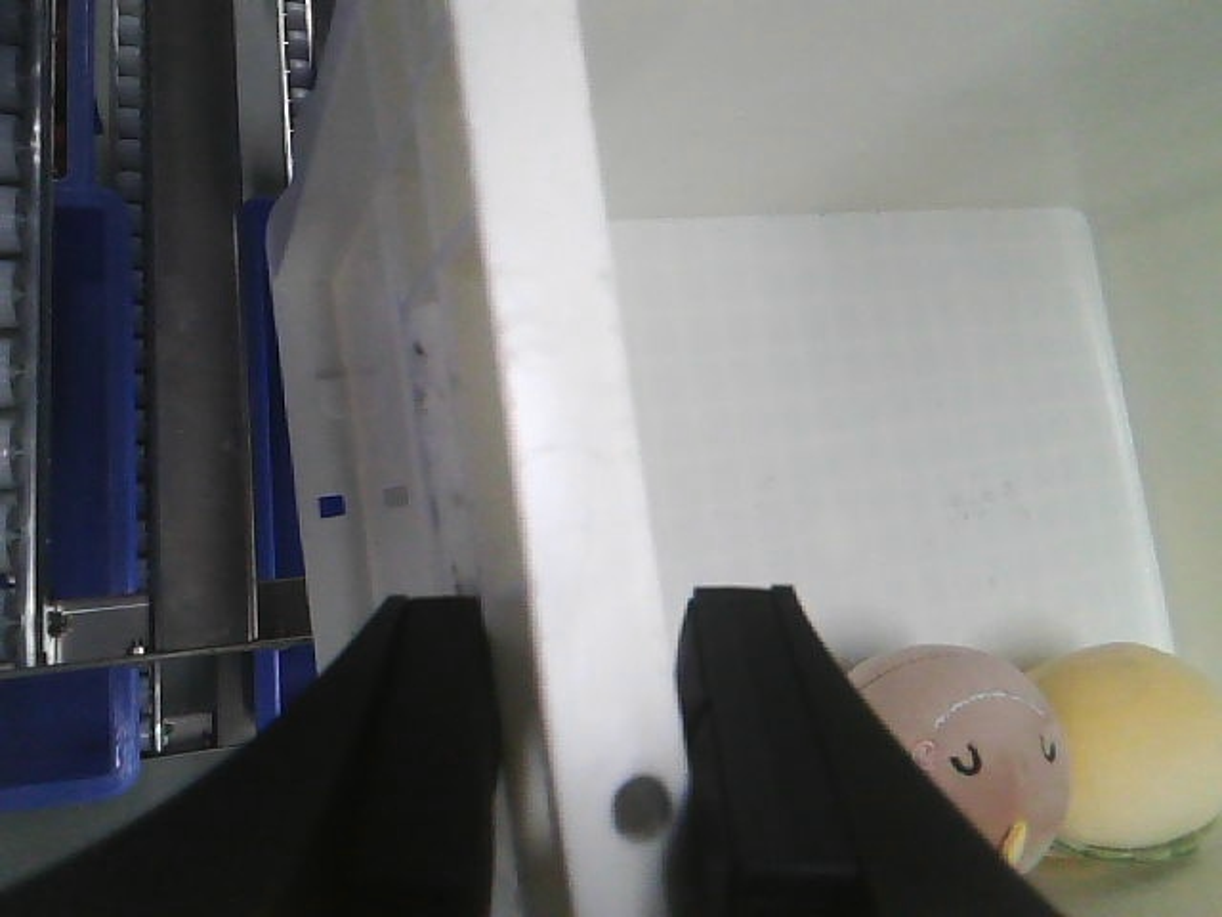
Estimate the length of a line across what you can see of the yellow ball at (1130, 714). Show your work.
True size: about 6.9 cm
Edge pixels: (1118, 644), (1154, 845)
Size in pixels = sqrt((1154 - 1118)^2 + (845 - 644)^2) = 204 px
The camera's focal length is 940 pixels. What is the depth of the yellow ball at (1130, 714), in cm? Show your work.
Distance = focal length * true size / size in pixels = 940 * 6.9 / 204 = 31.8 cm
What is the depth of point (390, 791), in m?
0.083
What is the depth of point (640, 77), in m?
0.254
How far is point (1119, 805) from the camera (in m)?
0.301
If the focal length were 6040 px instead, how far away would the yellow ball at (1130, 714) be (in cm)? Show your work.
Distance = focal length * true size / size in pixels = 6040 * 6.9 / 204 = 204.3 cm
